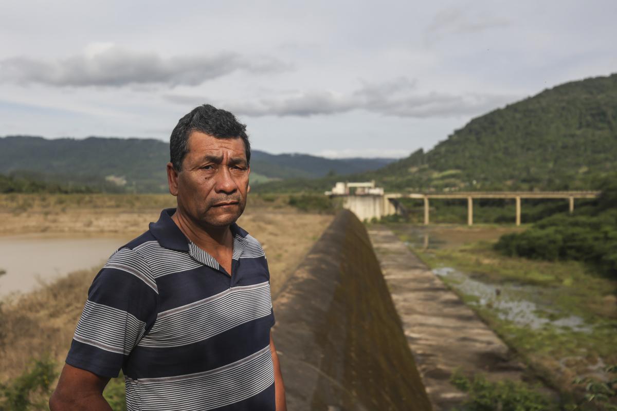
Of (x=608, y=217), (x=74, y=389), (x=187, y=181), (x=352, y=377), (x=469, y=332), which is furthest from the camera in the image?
(x=608, y=217)

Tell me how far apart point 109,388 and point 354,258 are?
5.83 meters

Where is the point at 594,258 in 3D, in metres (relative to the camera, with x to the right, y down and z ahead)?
(11.85, 2.21, 19.48)

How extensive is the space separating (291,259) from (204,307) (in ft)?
42.8

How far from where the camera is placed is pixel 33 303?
981cm

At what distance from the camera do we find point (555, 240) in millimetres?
21703

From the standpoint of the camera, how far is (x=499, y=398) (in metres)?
6.25

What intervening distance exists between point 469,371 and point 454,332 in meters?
1.99

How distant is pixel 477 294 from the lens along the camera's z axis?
1432cm

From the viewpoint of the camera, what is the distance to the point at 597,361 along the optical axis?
8.48 metres

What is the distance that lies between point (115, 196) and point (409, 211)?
33.2 metres

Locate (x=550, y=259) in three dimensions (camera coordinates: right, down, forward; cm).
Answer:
(1083, 243, 2102)

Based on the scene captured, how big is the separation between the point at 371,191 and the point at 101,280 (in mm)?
50115

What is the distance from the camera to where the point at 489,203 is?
61.8 meters

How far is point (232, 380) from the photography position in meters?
1.59

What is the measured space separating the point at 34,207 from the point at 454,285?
38.7 metres

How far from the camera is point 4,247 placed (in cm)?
2550

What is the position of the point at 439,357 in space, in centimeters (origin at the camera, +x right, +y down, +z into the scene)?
(228, 264, 815)

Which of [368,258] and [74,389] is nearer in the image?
[74,389]

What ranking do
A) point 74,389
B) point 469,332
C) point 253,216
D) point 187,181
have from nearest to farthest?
point 74,389
point 187,181
point 469,332
point 253,216

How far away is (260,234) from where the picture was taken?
2433cm

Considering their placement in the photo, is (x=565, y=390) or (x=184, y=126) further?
(x=565, y=390)
